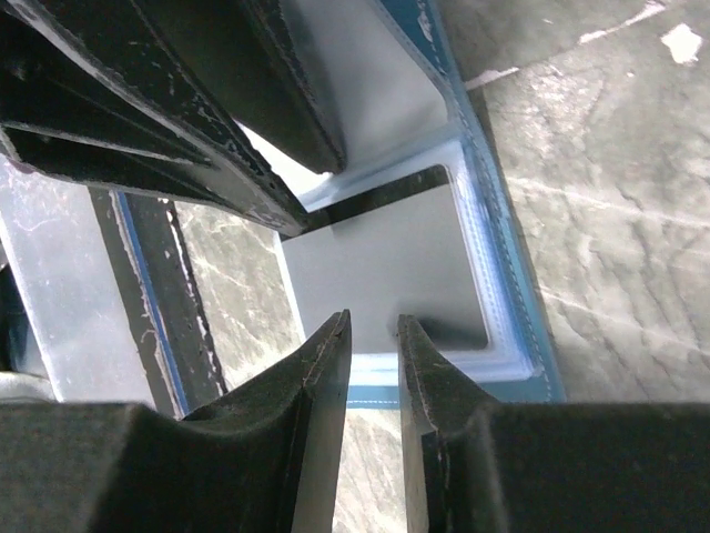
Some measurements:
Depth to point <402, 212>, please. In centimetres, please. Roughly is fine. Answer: 16 centimetres
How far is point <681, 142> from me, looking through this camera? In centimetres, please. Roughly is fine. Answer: 10 centimetres
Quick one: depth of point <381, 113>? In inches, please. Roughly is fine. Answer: 6 inches
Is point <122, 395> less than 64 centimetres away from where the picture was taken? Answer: yes
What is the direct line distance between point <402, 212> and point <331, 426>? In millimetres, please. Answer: 76 millimetres
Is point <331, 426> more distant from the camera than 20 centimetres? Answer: no
